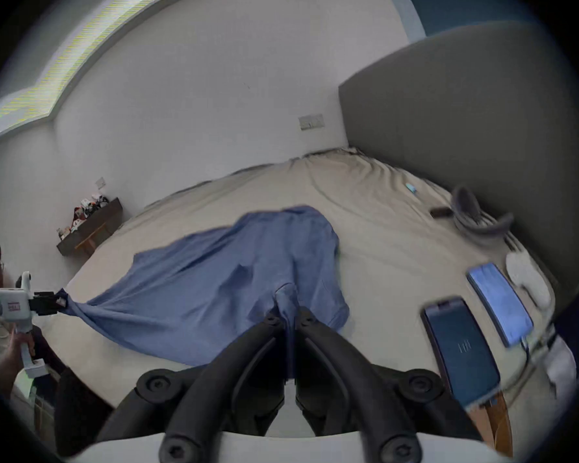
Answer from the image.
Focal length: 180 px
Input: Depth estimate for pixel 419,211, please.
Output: approx. 41.2 centimetres
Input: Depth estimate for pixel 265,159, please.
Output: approx. 138.0 centimetres
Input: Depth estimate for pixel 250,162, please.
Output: approx. 138.5 centimetres
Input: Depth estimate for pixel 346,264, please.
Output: approx. 33.1 centimetres
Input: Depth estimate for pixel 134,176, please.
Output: approx. 131.2 centimetres
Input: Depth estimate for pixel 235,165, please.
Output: approx. 138.7 centimetres
